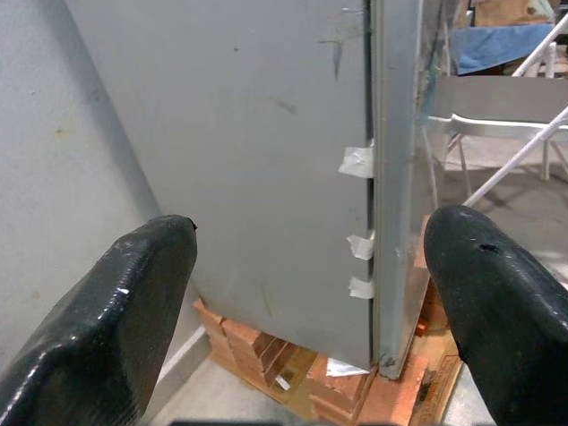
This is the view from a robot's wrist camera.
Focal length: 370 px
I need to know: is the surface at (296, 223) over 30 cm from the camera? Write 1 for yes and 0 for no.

1

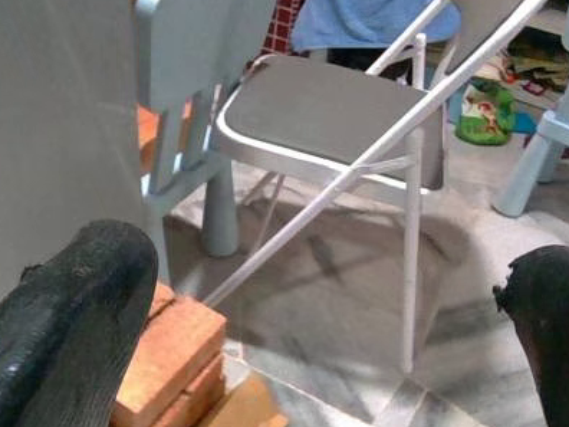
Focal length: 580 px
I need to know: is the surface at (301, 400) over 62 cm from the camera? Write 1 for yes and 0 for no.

1

